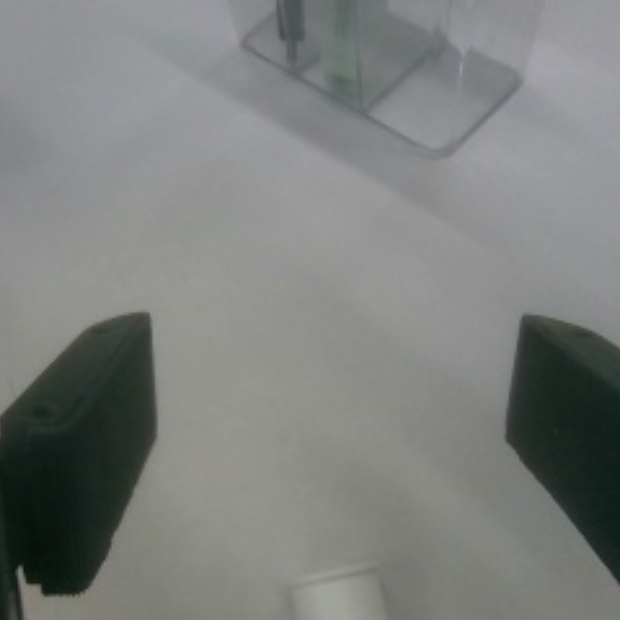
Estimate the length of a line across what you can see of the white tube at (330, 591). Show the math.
True size ~ 2.4 cm
Edge pixels: (290, 591), (381, 591)
Size in pixels = 381 - 290 = 91 px
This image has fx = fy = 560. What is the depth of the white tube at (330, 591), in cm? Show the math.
Distance from the camera = focal length * true size / size in pixels = 560 * 2.4 / 91 = 14.8 cm
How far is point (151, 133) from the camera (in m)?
0.264
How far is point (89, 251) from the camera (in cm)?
23.8
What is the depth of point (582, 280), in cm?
19.6
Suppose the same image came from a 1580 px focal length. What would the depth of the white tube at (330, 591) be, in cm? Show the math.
Distance from the camera = focal length * true size / size in pixels = 1580 * 2.4 / 91 = 41.7 cm
